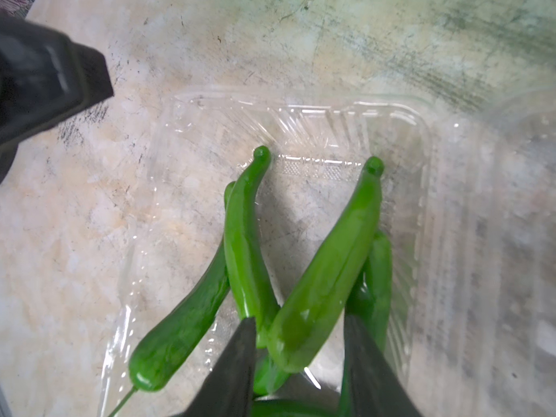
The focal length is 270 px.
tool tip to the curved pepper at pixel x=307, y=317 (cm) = 0.8
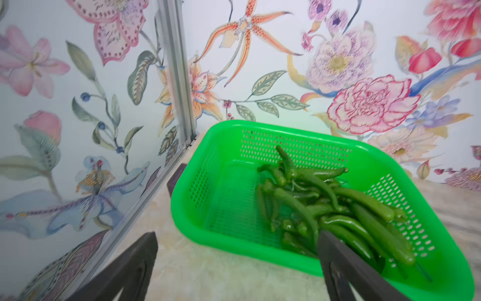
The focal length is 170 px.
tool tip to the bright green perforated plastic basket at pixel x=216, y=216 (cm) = 23.5
